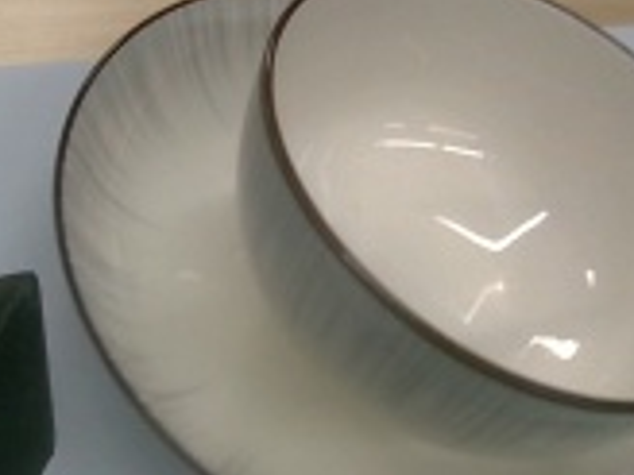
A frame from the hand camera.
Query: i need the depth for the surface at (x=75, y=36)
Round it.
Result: Around 29cm
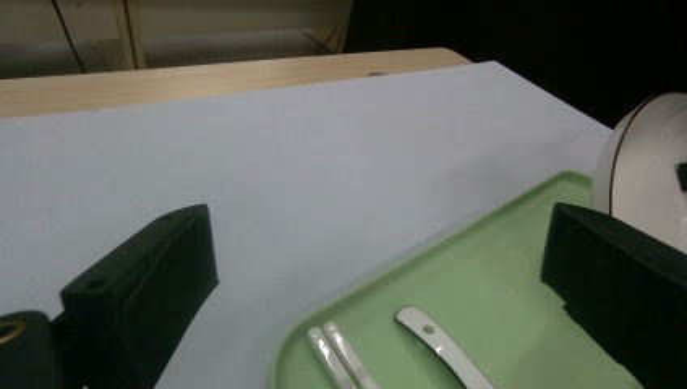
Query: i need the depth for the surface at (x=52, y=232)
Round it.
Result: Around 20cm
